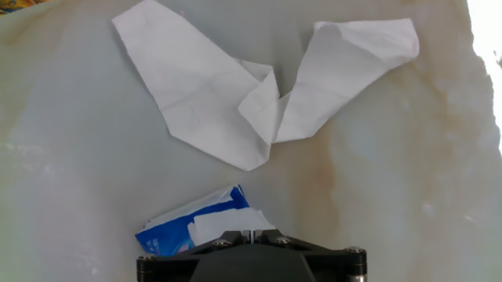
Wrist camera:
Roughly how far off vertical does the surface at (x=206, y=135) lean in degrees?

Roughly 85 degrees

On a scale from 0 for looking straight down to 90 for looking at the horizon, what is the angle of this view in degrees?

Roughly 2 degrees

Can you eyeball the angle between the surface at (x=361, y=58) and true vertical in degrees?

Roughly 63 degrees

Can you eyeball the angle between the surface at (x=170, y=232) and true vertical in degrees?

Roughly 61 degrees

